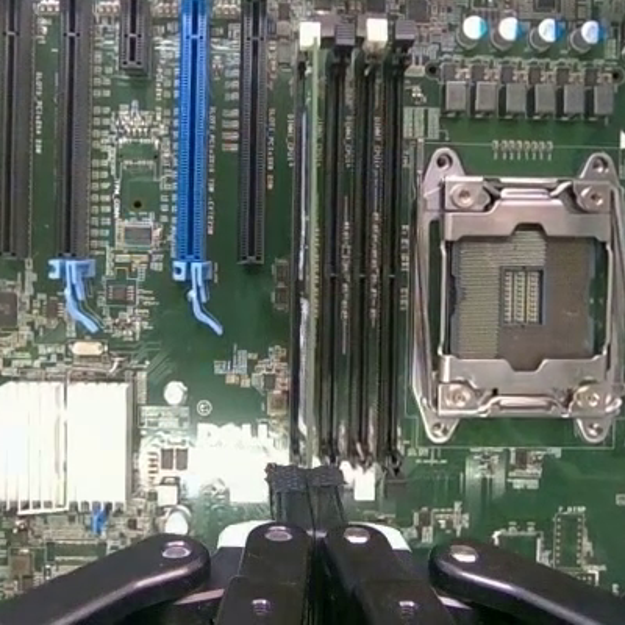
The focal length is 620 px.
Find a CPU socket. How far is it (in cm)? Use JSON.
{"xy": [525, 288], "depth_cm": 21.5}
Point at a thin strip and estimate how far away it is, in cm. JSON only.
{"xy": [302, 235], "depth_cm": 21.4}
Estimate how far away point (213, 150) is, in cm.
21.5
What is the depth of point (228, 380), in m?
0.215
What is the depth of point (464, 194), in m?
0.212
